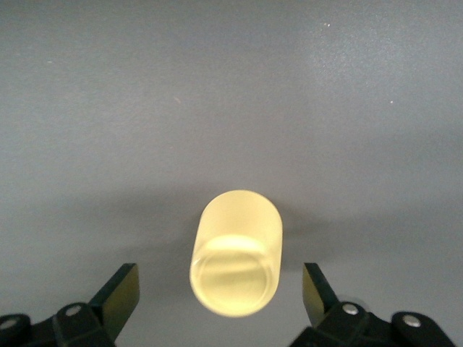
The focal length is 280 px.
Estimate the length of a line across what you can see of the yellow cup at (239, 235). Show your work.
Actual span ≈ 10.2 cm
Edges: (228, 316), (246, 190)
Span in the image = √((246 - 228)² + (316 - 190)²) = 127 px
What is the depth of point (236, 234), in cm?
17.8
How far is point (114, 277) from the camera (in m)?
0.133
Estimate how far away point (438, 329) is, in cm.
9.2
